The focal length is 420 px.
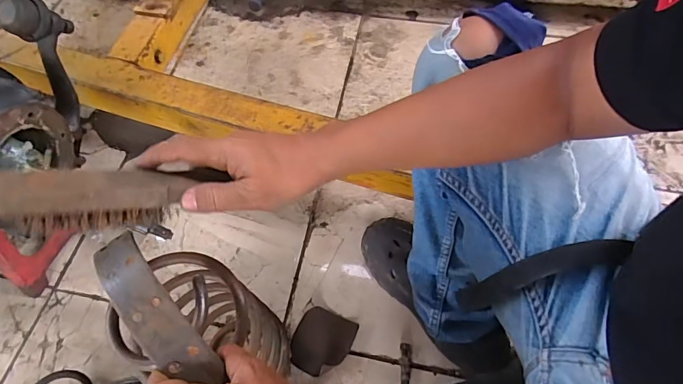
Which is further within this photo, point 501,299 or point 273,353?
point 273,353

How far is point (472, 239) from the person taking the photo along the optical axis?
44.9cm

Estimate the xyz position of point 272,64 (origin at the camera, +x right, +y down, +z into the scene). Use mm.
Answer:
(-164, -303, 996)

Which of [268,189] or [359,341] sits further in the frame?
[359,341]

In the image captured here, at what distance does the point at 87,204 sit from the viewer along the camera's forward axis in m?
0.30

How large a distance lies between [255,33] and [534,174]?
2.766ft

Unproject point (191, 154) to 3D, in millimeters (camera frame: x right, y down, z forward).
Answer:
(-122, -30, 337)

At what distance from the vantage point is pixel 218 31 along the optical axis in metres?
1.04

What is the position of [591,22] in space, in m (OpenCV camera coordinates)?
(0.604, -0.409, 1.045)

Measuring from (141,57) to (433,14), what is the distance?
2.361ft

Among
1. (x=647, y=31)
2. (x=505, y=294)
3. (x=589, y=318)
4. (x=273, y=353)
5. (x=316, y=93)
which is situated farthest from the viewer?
(x=316, y=93)

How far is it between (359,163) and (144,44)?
619mm

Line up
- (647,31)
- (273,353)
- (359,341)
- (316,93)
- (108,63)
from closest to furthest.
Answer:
(647,31) → (273,353) → (359,341) → (108,63) → (316,93)

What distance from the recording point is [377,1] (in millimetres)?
1119

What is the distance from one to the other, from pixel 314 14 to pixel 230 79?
0.29 m

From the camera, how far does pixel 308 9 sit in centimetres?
108.3

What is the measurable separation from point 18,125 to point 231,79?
0.56 meters

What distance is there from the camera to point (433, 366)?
0.66m

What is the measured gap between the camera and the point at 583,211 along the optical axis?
39.5 centimetres

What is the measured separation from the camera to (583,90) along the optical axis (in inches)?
12.09

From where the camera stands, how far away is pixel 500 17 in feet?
1.35

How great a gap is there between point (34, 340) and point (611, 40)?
0.85 metres

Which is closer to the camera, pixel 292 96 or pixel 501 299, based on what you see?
pixel 501 299
